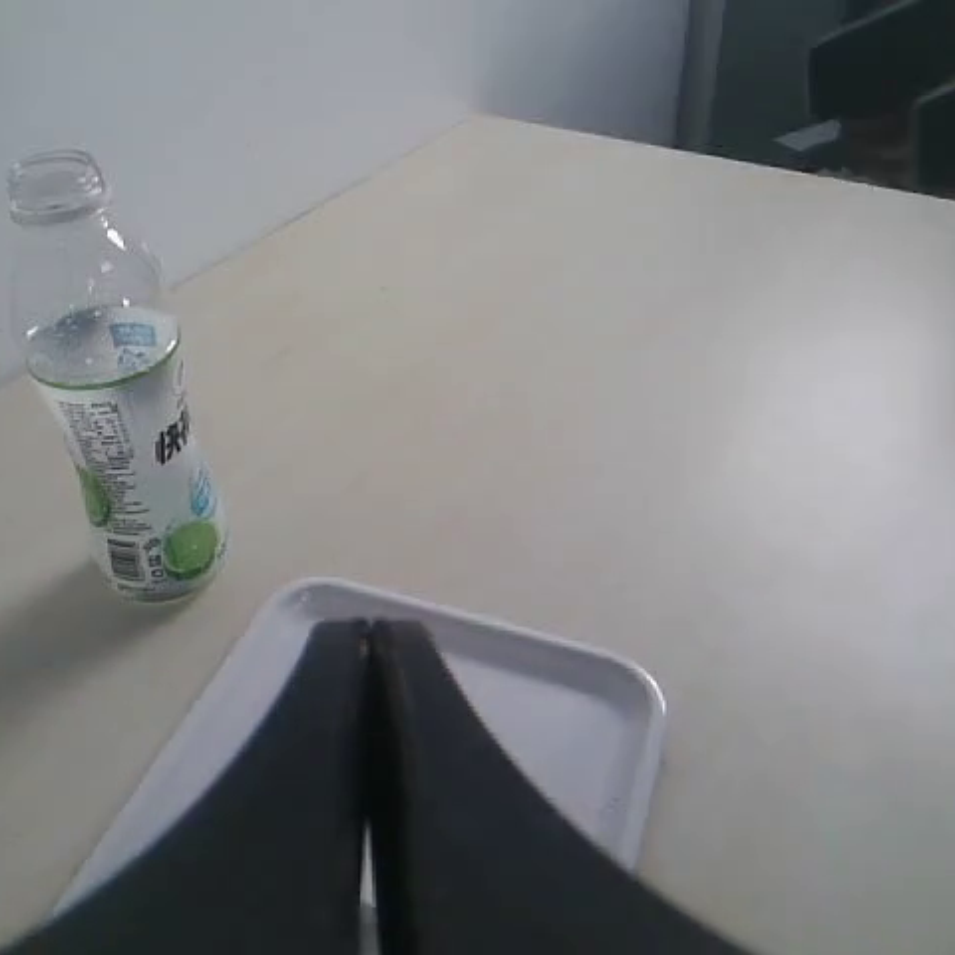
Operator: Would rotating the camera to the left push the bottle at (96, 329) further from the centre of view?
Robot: no
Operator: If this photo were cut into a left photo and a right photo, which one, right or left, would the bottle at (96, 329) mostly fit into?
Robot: left
